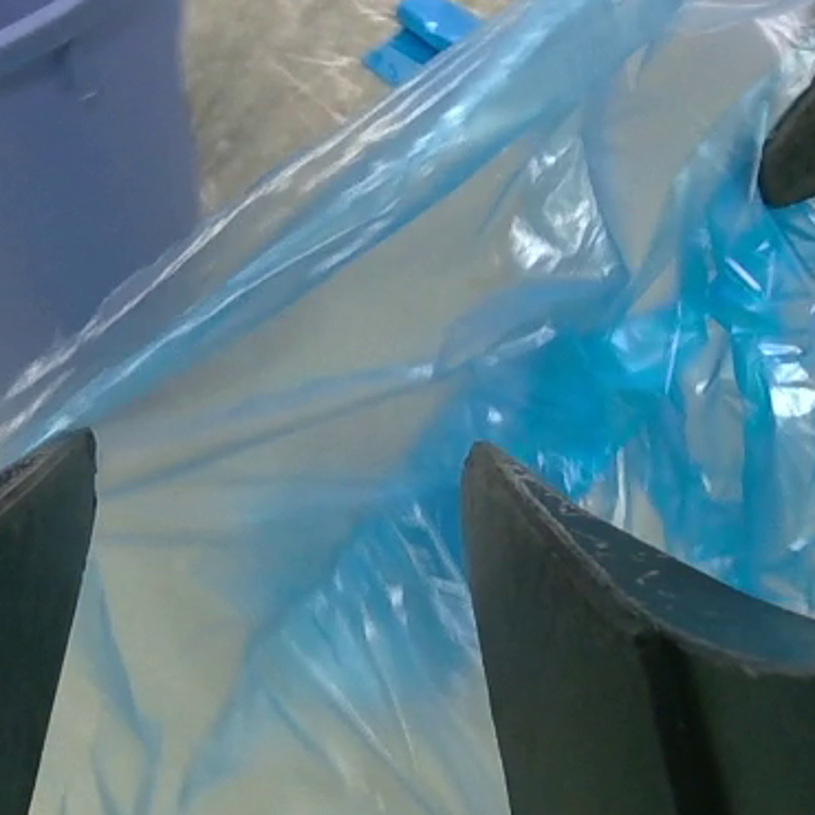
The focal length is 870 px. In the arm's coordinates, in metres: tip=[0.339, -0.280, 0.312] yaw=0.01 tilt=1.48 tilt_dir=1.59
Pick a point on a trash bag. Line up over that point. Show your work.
Trash bag: pixel (219, 756)
Where the gripper would land: (312, 753)
Error right in the picture ≈ -0.042 m
Error up in the picture ≈ -0.001 m
Picture right, in the arm's axes = (cos(yaw), sin(yaw)) = (cos(0.01), sin(0.01)) = (1.000, 0.010)
Picture up, in the arm's axes = (-sin(yaw), cos(yaw)) = (-0.010, 1.000)
Move = error right · picture right + error up · picture up = -0.042 · (1.000, 0.010) + (-0.001) · (-0.010, 1.000) = (-0.042, -0.001) m
Target = tip + move = (0.339, -0.280) + (-0.042, -0.001) = (0.297, -0.281) m
Distance to move = √((-0.042)² + (-0.001)²) = 0.042 m
Lined up before the move (within 0.02 m)? 0.042 ≥ 0.02, so no
